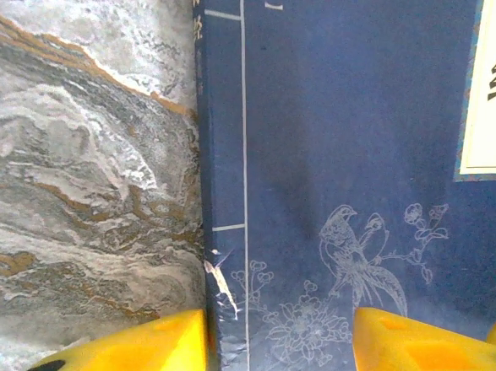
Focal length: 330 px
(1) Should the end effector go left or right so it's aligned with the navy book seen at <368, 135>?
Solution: right
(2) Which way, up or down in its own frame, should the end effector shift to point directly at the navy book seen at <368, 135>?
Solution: up
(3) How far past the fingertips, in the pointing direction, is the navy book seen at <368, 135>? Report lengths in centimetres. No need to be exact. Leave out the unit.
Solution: 2
